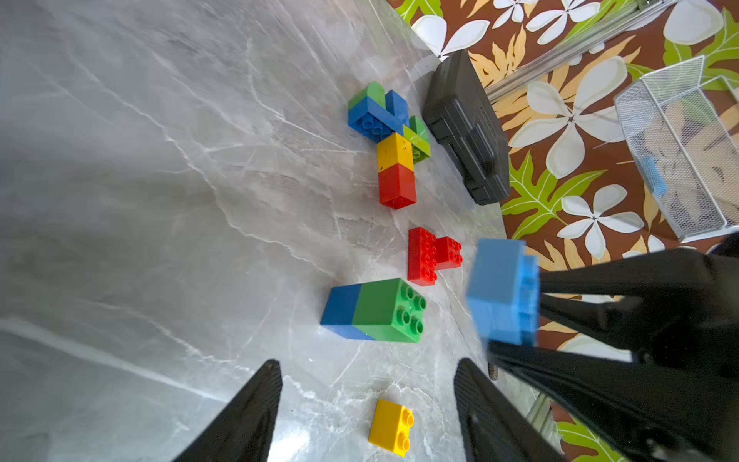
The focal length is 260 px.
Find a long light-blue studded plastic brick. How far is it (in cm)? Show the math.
Location: (504, 281)
Edge pixels: (500, 341), (505, 240)
Size in the image = √((505 - 500)² + (341 - 240)²) = 101 px
Actual size ≈ 4.4 cm
Distance = focal length × actual size / size in the image = 260 × 4.4 / 101 = 11.3 cm
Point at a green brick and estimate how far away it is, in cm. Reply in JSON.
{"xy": [388, 313], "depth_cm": 17.0}
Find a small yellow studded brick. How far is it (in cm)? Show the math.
Location: (393, 417)
Edge pixels: (372, 423), (409, 432)
Size in the image = √((409 - 372)² + (432 - 423)²) = 38 px
Actual size ≈ 3.2 cm
Distance = focal length × actual size / size in the image = 260 × 3.2 / 38 = 21.9 cm
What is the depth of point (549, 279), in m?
0.131
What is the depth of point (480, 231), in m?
0.530
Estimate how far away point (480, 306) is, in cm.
10.9
